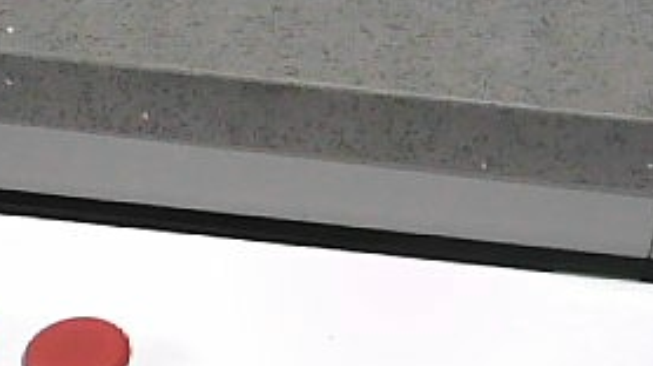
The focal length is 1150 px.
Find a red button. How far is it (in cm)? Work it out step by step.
Location: (73, 355)
Endpoints: (24, 355), (130, 355)
Apparent size = 130 - 24 = 106 px
Real size: about 3.7 cm
Distance from the camera = focal length * real size / apparent size = 1150 * 3.7 / 106 = 40.1 cm
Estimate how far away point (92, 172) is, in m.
0.595
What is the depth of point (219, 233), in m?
0.611
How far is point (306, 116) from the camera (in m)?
0.550
